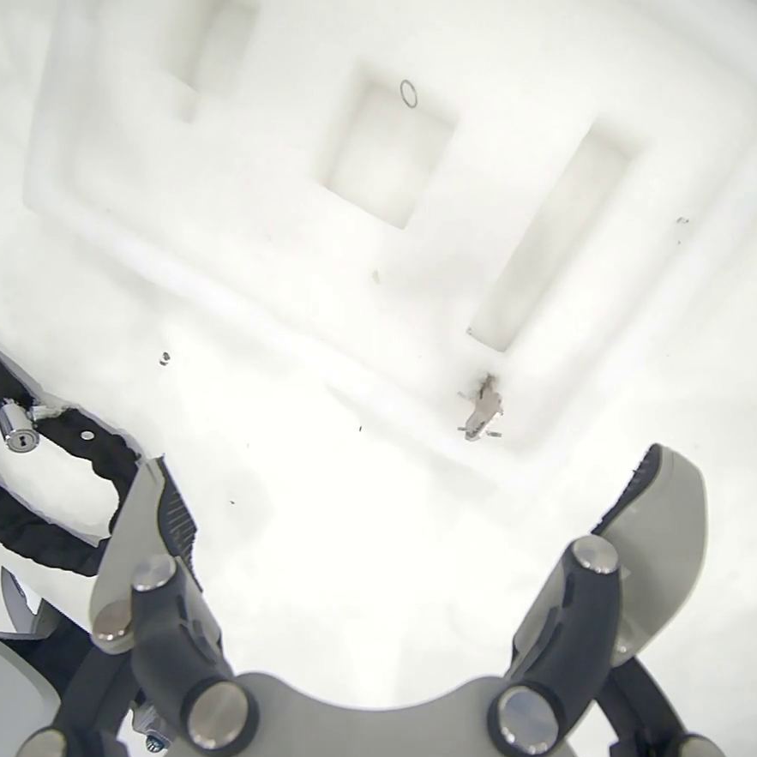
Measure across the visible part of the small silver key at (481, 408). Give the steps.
Actual size ≈ 2.9 cm
Opposite edges: (479, 438), (483, 379)
Apparent size = √((483 − 479)² + (438 − 379)²) = 59 px
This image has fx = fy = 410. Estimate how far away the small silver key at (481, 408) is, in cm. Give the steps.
Depth = focal length × actual size / apparent size = 410 × 2.9 / 59 = 20.2 cm
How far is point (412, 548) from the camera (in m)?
0.28
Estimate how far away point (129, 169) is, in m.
0.19
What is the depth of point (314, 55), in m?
0.17
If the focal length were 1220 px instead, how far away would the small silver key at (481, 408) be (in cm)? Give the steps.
Depth = focal length × actual size / apparent size = 1220 × 2.9 / 59 = 60.0 cm
